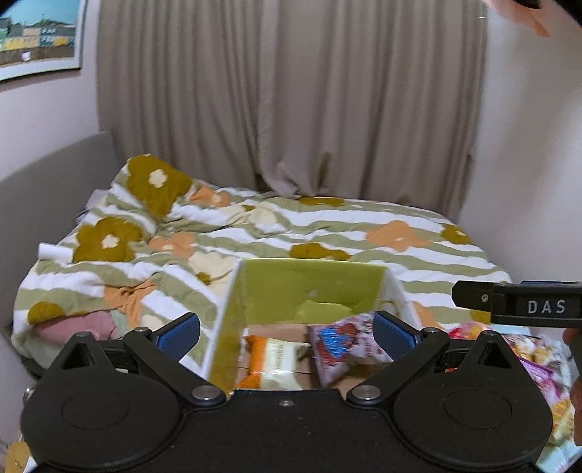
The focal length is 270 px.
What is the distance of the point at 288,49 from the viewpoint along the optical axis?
1005mm

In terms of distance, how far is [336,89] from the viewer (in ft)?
3.609

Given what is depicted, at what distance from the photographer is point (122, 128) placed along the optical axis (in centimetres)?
119.8

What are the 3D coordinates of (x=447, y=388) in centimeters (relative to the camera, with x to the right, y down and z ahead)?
(4.2, 3.5, 5.5)

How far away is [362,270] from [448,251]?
824 millimetres

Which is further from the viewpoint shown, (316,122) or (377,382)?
(316,122)

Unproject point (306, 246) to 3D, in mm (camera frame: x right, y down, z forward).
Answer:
(73, -21, 998)

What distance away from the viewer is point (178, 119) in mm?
1220

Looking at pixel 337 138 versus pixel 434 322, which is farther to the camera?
pixel 337 138

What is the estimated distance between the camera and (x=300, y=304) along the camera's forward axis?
1.477 feet

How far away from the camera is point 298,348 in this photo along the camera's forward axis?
1.191ft

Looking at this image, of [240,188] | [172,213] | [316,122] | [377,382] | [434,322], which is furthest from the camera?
[240,188]

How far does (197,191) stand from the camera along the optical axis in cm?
113.7

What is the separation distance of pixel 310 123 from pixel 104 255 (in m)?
1.065

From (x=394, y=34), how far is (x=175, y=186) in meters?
1.308

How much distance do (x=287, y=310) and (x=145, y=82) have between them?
1.376m

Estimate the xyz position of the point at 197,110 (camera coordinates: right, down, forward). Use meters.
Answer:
(-0.460, -0.737, 1.210)

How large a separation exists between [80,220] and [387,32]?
67.61 inches

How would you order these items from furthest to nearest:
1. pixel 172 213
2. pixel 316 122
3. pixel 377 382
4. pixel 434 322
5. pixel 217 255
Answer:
pixel 316 122 → pixel 172 213 → pixel 217 255 → pixel 434 322 → pixel 377 382

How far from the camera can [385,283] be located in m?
0.417

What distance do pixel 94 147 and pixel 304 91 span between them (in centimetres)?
108.9

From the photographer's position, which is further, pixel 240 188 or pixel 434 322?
pixel 240 188

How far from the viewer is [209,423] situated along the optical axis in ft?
0.162
